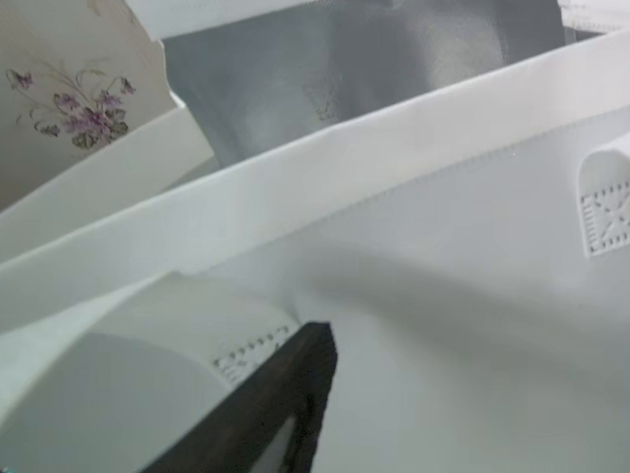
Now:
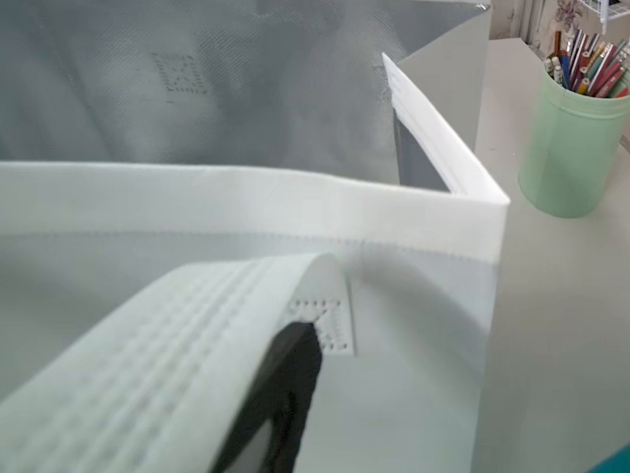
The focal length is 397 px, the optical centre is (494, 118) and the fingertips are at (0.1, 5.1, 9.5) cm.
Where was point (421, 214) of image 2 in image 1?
out of view
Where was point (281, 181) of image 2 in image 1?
[595, 47]
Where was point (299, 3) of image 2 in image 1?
out of view
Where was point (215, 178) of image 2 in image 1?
[539, 69]
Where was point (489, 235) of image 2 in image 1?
out of view
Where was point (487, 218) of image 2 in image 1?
out of view
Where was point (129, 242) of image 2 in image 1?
[459, 173]
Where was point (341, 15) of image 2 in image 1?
out of view
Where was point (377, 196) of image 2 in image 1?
out of view
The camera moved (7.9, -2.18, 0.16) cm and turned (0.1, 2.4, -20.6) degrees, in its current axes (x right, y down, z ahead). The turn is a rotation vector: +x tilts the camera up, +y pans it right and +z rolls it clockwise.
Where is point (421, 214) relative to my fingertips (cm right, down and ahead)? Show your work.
Same point in image 1: out of view, so can't triangulate
Depth by eye ≈ 10.1 cm
Right of the camera = (x - centre x) * depth / focal length = (421 - 494) * 10.1 / 397 = -1.9 cm
Down from the camera = (y - centre y) * depth / focal length = (214 - 118) * 10.1 / 397 = 2.4 cm
From the fingertips = (right, down, depth) - fingertips = (-1.9, 2.4, 10.1) - (0.1, 5.1, 9.5) = (-2.0, -2.7, 0.6) cm
Between the fingers? no
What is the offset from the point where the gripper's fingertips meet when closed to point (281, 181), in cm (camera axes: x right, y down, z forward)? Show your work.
Same point in image 1: (595, 47)
Lens distortion: small
With the camera's turn undone = (595, 47) rotated by (-0.1, -2.4, 20.6) degrees = (596, 85)
Parallax in x = 596 - 281 = 315 px
Pixels from centre = 596 - 494 = 102 px
Depth = (focal length * move right - pixels from centre * move ahead) / parallax = (397 * 7.9 - 102 * 0.16) / 315 = (3136.3 - 16.32) / 315 = 3119.98 / 315 = 9.9 cm
Right of the camera = (x - centre x) * depth / focal length = (281 - 494) * 9.9 / 397 = -5.3 cm
Down from the camera = (y - centre y) * depth / focal length = (181 - 118) * 9.9 / 397 = 1.6 cm
From the fingertips = (right, down, depth) - fingertips = (-5.3, 1.6, 9.9) - (0.1, 5.1, 9.5) = (-5.4, -3.5, 0.4) cm
Between the fingers? no
